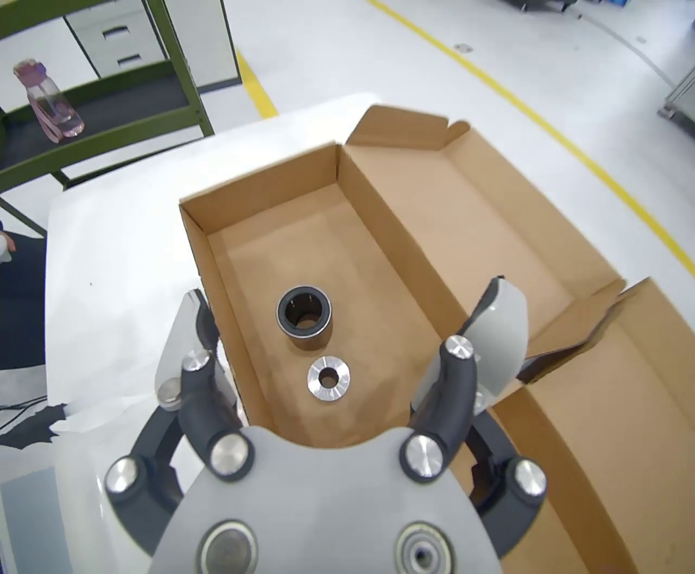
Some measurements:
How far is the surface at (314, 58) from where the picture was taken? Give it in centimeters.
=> 168.8 cm from the camera.
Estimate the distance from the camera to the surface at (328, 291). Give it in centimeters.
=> It's 31.5 cm away.
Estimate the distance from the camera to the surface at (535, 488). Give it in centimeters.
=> Somewhere near 6.3 cm.
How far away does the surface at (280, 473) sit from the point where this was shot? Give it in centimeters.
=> About 5.5 cm from the camera.
